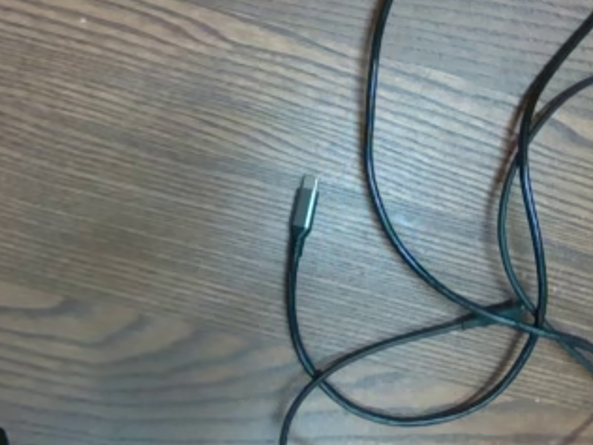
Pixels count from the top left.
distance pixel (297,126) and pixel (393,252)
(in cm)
8.5 centimeters

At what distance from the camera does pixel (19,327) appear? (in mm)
317 millimeters

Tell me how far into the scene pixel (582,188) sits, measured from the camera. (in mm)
337 millimeters

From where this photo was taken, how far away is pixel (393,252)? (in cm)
33.0 centimeters

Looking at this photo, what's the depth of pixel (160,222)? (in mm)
321 millimeters

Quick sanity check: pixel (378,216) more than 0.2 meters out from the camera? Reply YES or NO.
YES

